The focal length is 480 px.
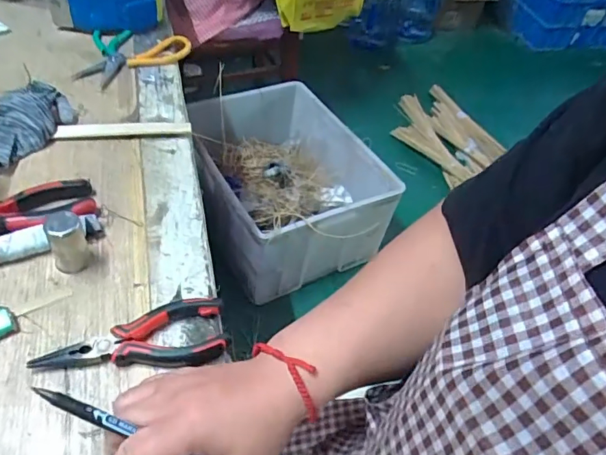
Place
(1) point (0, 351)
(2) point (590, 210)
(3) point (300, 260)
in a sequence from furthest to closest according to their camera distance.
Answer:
(3) point (300, 260) → (1) point (0, 351) → (2) point (590, 210)

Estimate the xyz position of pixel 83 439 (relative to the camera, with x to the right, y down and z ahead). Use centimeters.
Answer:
(-16.3, 15.7, 34.8)

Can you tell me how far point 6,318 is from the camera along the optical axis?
0.39 m

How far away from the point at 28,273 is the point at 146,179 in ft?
0.53

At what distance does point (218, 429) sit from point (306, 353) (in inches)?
3.16

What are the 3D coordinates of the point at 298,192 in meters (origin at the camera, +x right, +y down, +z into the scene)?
(-0.012, -0.081, 1.131)

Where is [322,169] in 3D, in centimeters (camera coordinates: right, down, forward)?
(5.2, -16.0, 134.4)

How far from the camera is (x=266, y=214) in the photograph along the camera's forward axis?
3.585 ft

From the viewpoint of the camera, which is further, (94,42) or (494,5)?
(494,5)

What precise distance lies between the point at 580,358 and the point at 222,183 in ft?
3.12

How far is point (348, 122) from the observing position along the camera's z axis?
194.5cm

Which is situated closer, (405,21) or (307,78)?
(307,78)

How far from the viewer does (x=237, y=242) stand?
1.02 metres

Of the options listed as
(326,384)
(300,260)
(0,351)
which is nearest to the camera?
(326,384)

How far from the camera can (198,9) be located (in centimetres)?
116.1

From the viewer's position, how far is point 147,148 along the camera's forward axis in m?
0.56

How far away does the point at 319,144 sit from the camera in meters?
1.37

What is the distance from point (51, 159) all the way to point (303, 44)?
3.604 ft

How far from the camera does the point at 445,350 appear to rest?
0.23 m

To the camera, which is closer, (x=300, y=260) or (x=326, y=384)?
(x=326, y=384)

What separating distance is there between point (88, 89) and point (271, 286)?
65.9 cm

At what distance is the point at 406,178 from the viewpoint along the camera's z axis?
1.53 meters

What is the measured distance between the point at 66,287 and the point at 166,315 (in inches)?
3.96
